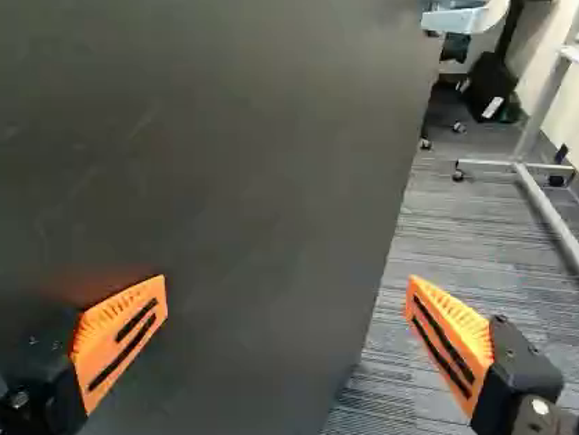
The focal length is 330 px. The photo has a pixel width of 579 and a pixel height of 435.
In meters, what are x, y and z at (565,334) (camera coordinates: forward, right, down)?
(1.147, 0.931, 0.395)

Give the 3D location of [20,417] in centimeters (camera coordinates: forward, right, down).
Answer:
(9.5, -8.1, 6.1)

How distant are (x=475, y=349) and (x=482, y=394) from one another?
1.5 cm

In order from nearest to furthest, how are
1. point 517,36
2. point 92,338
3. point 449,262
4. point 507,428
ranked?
point 507,428 < point 92,338 < point 449,262 < point 517,36

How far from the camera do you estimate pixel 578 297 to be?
1254mm

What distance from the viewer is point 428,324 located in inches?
6.28

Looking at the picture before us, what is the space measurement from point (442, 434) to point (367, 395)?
8.37 inches

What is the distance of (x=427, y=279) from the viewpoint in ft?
4.36

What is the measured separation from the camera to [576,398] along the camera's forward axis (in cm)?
99.5

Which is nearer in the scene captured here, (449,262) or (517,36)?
(449,262)

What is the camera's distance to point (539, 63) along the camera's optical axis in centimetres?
212.0

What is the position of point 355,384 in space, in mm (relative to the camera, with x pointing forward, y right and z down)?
(1030, 200, 513)

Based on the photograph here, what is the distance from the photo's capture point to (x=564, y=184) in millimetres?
1759

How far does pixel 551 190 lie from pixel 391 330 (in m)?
1.26

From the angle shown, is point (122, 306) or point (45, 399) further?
point (122, 306)

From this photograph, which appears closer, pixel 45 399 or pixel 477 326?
pixel 45 399

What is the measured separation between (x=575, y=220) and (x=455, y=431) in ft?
3.95

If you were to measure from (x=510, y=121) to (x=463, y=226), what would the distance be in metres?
1.27

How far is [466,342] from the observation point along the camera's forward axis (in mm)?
128

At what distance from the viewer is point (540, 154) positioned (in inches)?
76.43

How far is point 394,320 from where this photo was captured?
119.3 cm

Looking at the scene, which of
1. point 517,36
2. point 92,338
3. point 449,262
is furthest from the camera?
point 517,36

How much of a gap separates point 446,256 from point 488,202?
1.563 ft
